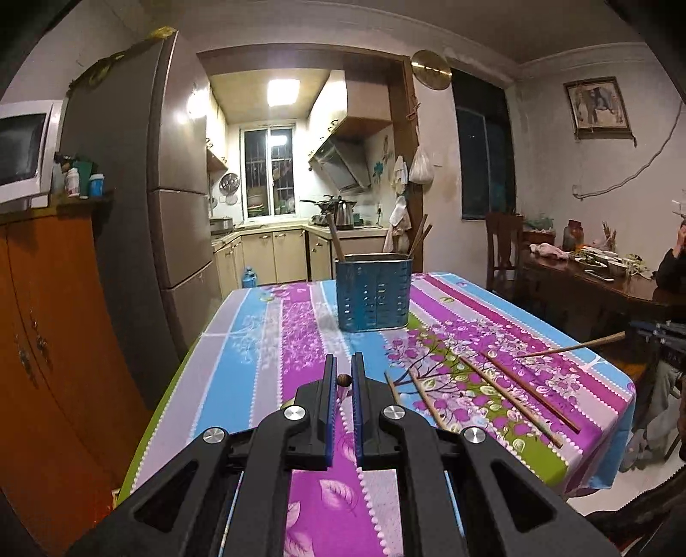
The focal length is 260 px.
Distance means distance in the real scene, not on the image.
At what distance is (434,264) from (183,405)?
70.23 inches

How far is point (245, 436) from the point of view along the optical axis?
7.3 centimetres

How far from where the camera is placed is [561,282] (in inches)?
34.83

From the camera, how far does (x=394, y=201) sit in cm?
197.7

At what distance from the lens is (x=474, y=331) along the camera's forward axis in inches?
19.55

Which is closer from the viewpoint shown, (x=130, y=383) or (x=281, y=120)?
(x=130, y=383)

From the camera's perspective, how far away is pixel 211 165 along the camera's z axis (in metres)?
2.593

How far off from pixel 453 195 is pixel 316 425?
1969 millimetres

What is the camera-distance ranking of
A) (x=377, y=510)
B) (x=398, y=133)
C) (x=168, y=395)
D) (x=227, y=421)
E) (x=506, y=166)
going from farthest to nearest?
(x=506, y=166) > (x=398, y=133) > (x=168, y=395) > (x=227, y=421) > (x=377, y=510)

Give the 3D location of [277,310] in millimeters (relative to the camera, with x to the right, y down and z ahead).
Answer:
(-161, 47, 643)

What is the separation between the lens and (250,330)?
542mm

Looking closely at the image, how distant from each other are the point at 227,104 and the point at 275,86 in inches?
25.73

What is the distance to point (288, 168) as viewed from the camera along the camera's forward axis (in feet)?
11.374

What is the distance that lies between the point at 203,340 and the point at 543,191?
2.740m

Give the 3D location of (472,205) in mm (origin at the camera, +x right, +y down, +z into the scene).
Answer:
(1042, -694, 1853)

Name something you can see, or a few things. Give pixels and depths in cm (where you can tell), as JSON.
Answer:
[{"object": "thin wooden chopstick", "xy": [343, 380]}, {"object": "blue perforated metal utensil holder", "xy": [372, 296], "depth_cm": 50.5}, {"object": "loose wooden chopsticks", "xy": [530, 388], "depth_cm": 30.1}]

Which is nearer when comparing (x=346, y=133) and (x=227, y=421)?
(x=227, y=421)

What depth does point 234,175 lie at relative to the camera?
312.6cm
